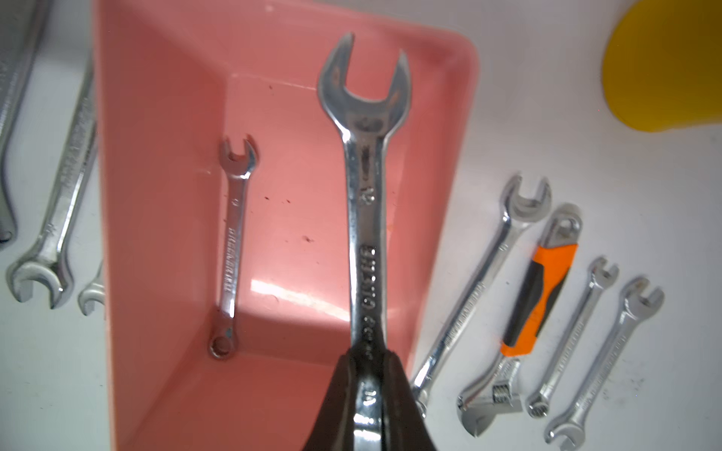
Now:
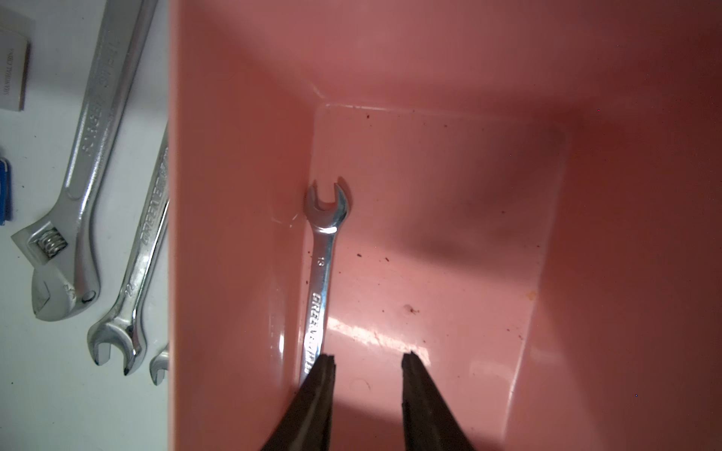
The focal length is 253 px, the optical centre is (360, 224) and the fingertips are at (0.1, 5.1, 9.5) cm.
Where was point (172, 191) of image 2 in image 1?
[99, 143]
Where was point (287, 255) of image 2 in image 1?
[207, 198]
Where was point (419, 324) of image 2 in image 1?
[314, 250]
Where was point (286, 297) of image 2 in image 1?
[207, 233]
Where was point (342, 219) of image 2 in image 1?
[251, 168]
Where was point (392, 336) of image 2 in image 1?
[293, 260]
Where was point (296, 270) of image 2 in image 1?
[215, 210]
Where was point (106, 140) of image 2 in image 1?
[15, 86]
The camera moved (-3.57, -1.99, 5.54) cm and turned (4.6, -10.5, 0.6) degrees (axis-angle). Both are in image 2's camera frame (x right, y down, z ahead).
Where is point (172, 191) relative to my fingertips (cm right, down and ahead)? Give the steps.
Match in image 1: (99, 143)
Lens distortion: small, but non-square pixels can throw off triangulation
Estimated depth: about 7.9 cm
Right of the camera = (x - centre x) * depth / focal length = (172 - 360) * 7.9 / 253 = -5.9 cm
Down from the camera = (y - centre y) * depth / focal length = (191 - 224) * 7.9 / 253 = -1.0 cm
Offset = (right, down, depth) - fingertips = (-5.9, -1.0, 7.9) - (0.1, 5.1, 9.5) = (-6.0, -6.1, -1.6) cm
Would closing now pinch that exact spot? no
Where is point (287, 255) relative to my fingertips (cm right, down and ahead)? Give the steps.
Match in image 1: (207, 198)
Lens distortion: small, but non-square pixels can throw off triangulation
Estimated depth: about 14.3 cm
Right of the camera: about -4.1 cm
Down from the camera: about 1.6 cm
Offset = (right, down, depth) - fingertips = (-4.1, 1.6, 14.3) - (0.1, 5.1, 9.5) = (-4.2, -3.5, 4.8) cm
Would closing now pinch that exact spot? no
